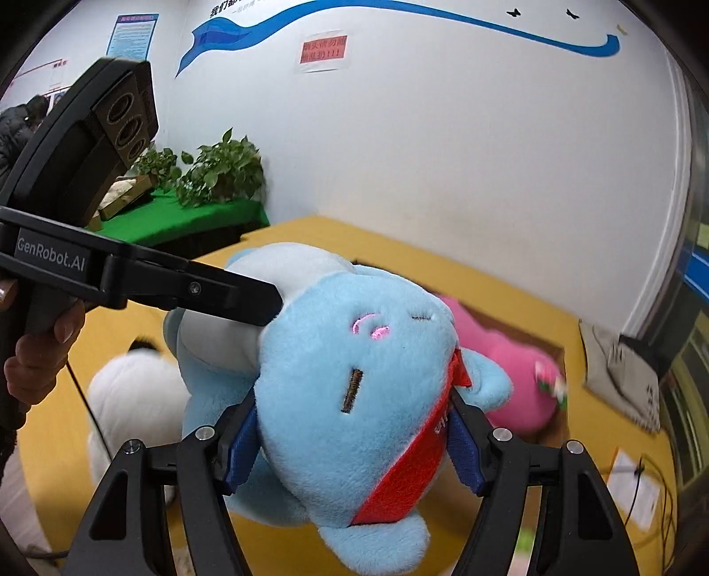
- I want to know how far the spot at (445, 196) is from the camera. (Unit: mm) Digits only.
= 810
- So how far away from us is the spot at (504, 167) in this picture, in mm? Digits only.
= 662
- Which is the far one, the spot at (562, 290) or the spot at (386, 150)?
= spot at (386, 150)
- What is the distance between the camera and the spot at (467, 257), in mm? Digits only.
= 857
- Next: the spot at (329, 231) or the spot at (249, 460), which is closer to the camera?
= spot at (249, 460)
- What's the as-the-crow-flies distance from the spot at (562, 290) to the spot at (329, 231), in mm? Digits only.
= 837
